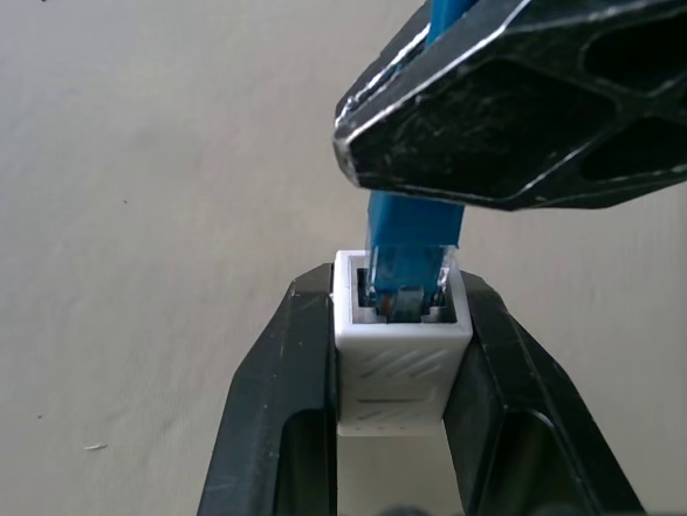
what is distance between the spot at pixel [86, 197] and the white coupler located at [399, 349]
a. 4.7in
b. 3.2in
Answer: b.
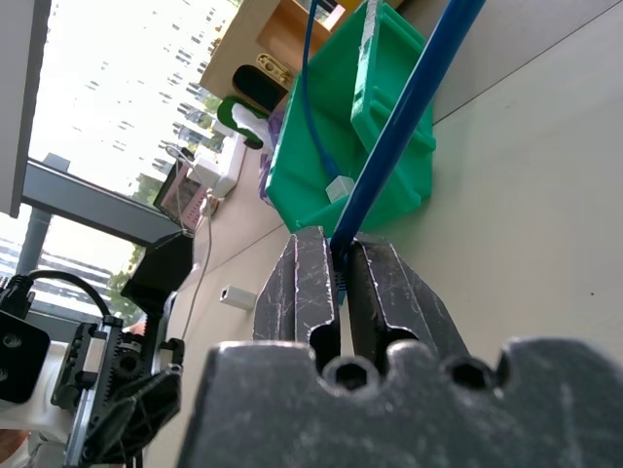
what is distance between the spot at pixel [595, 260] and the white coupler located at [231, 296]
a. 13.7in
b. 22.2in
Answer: a.
